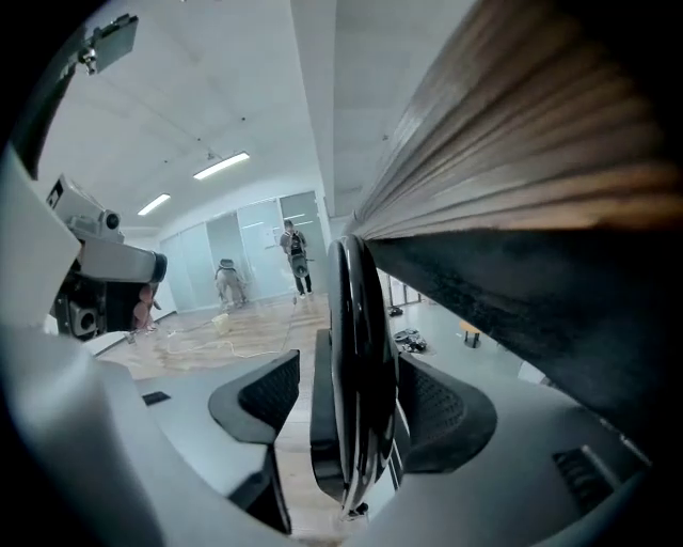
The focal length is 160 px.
From where the picture was taken, the surface at (x=324, y=183) is about 2.78 metres away.
From where the picture was taken, the surface at (x=237, y=266) is about 3.75 metres away.
From where the picture was taken, the surface at (x=390, y=284) is about 7.82 metres away.
From where the picture was taken, the surface at (x=295, y=206) is about 3.66 metres away.
From where the picture was taken, the surface at (x=280, y=323) is about 2.36 metres away.
From where the picture was taken, the surface at (x=400, y=302) is about 8.03 metres away.
In camera coordinates, the surface at (x=233, y=283) has a depth of 3.82 metres.
